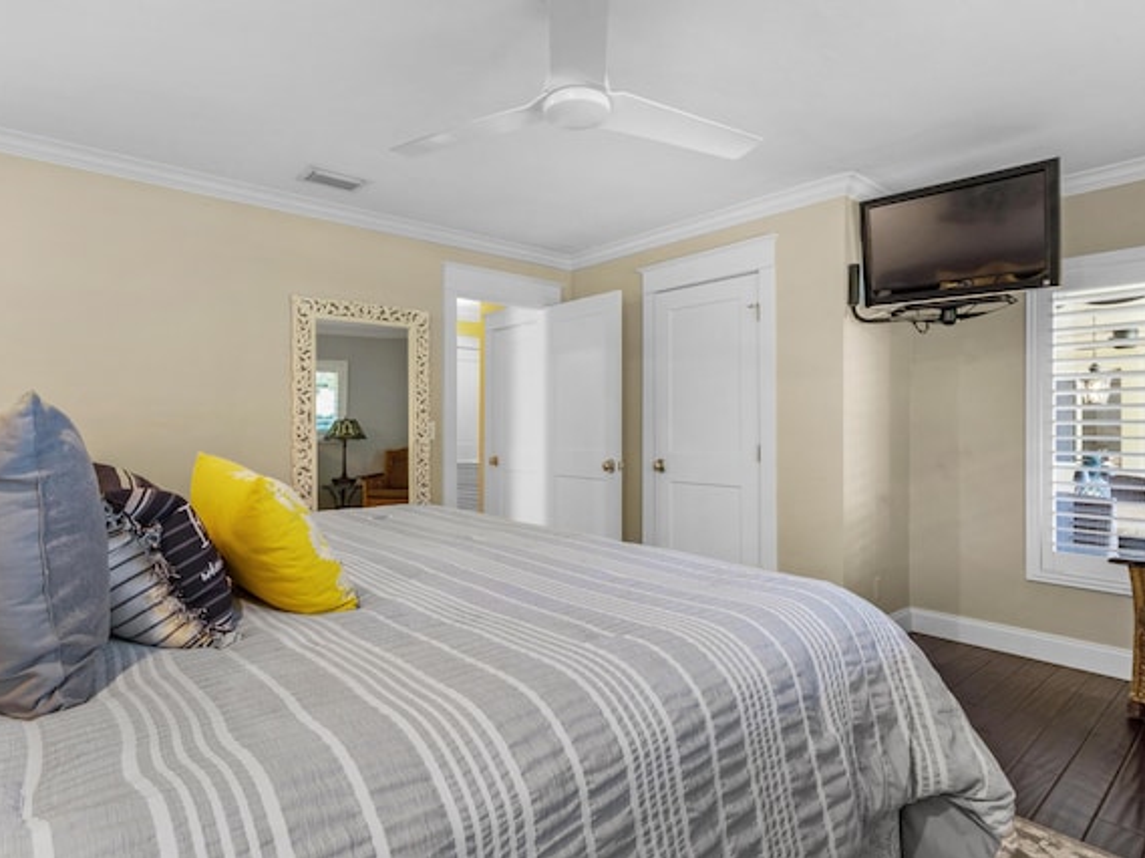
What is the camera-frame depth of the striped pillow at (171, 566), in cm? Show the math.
Edge pixels: (171, 491), (171, 648)
True size parallel to the image plane ≈ 29.1 cm
Size in the image = 648 - 491 = 157 px
Focal length ≈ 630 px
Distance from the camera = focal length · true size / size in the image = 630 · 29.1 / 157 = 116.8 cm
